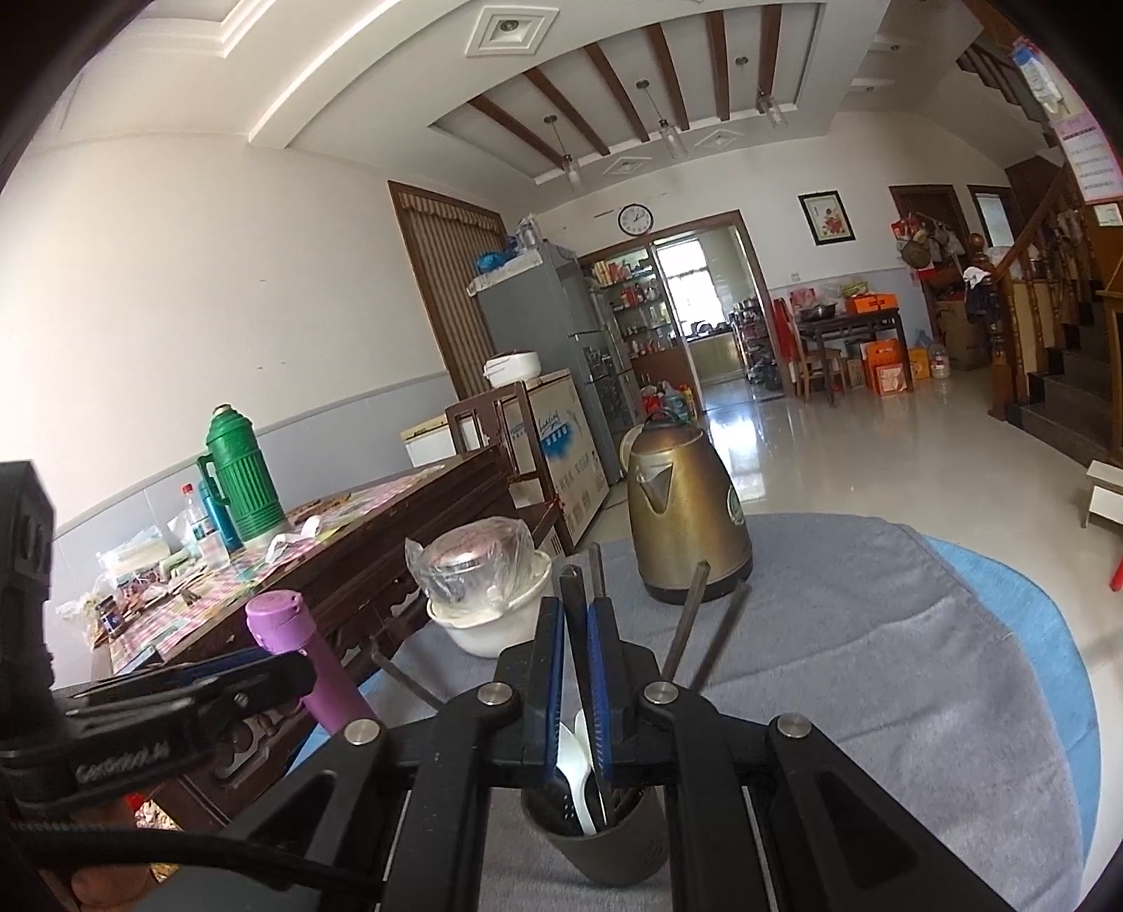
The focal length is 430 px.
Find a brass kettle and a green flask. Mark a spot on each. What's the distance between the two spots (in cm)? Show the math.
Brass kettle: pixel (684, 504), depth ≈ 48.3 cm
Green flask: pixel (243, 485), depth ≈ 74.0 cm
Gap across the image ≈ 83.4 cm
Depth gap = 74.0 - 48.3 = 25.7 cm
Straight-line distance = √(gap across the image² + depth gap²) = √(83.4² + 25.7²) = 87.3 cm
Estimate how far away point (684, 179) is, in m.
3.459
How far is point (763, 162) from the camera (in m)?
3.078
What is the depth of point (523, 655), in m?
0.094
